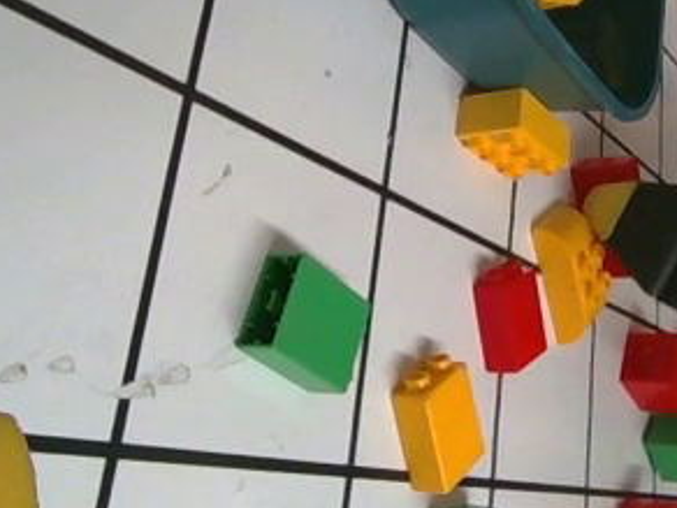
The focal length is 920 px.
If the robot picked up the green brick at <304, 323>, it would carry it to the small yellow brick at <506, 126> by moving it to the right in the frame.
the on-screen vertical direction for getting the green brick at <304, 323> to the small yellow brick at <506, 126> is up
